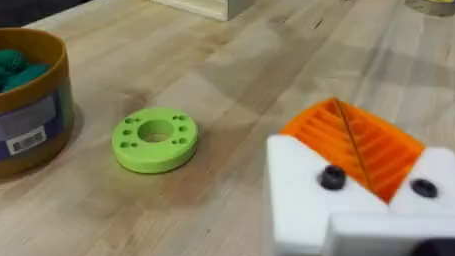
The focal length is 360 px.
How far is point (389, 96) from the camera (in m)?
0.50
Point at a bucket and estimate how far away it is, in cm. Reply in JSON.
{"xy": [0, 132], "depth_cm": 31.1}
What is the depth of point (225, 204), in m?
0.34
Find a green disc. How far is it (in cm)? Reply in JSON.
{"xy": [154, 141], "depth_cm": 39.6}
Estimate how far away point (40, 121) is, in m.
0.33
